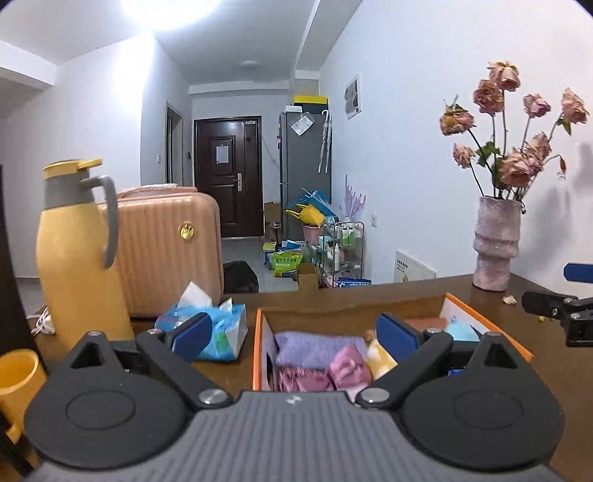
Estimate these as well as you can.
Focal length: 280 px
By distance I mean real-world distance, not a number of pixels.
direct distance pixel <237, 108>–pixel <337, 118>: 2.41 m
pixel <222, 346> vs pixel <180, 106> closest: pixel <222, 346>
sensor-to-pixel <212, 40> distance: 2.46 m
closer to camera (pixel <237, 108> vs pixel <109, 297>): pixel <109, 297>
